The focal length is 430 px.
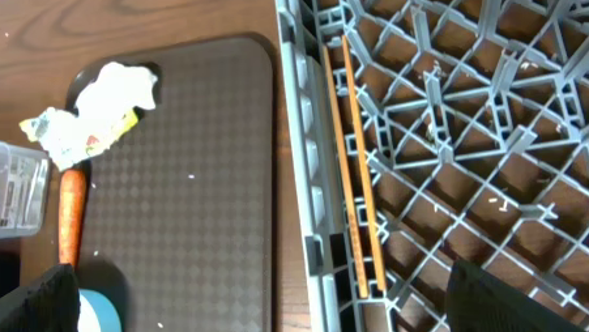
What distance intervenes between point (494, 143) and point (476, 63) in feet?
0.240

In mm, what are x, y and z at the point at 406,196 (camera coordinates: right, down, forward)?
(101, 27, 395)

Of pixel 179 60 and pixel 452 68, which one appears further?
pixel 179 60

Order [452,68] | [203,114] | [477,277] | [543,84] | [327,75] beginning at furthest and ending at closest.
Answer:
[203,114] → [327,75] → [452,68] → [543,84] → [477,277]

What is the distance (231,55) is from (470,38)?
24.8cm

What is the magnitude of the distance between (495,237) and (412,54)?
7.02 inches

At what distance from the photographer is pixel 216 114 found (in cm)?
47.7

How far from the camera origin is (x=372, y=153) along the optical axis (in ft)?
1.306

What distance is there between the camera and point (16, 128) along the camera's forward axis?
1.945ft

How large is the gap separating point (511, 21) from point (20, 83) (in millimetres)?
643

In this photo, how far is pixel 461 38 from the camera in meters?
0.390

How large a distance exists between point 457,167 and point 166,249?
0.318 metres

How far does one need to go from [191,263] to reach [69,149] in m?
0.218

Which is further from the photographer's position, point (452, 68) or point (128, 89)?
point (128, 89)

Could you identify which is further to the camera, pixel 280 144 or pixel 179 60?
pixel 179 60

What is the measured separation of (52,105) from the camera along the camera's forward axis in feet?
1.880

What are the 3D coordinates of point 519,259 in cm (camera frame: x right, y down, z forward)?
(17.7, 7.3, 35.1)

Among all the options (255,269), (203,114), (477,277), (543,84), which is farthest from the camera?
(203,114)

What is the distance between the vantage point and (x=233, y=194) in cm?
45.8

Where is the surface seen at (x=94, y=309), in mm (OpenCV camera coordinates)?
(-216, 155, 452)

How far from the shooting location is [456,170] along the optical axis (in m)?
0.382

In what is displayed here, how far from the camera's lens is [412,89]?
1.290 feet

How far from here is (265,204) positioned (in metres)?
0.444
